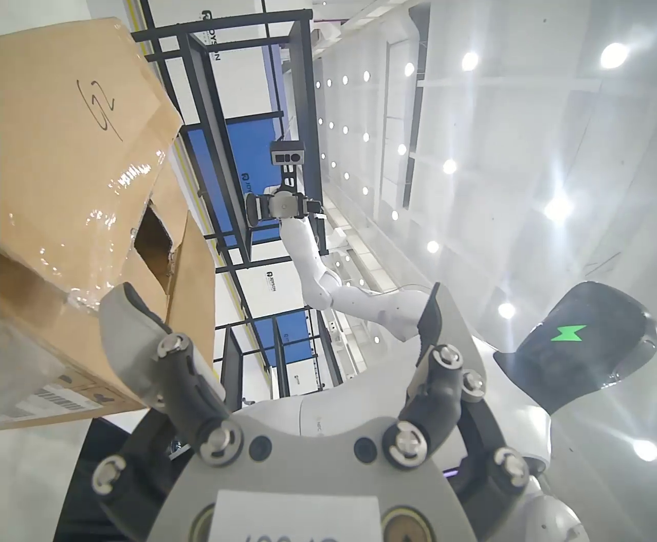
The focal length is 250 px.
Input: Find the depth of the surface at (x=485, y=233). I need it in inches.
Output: 177.4 inches or so.
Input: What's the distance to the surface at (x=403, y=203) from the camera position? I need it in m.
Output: Depth: 5.692 metres.
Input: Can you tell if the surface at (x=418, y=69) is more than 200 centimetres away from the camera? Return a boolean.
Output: true
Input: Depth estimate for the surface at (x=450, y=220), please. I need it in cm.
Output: It's 496.0 centimetres away.
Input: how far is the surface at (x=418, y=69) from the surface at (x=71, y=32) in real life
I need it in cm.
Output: 575.0 centimetres or so.
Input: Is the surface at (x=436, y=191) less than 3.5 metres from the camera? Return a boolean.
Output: false
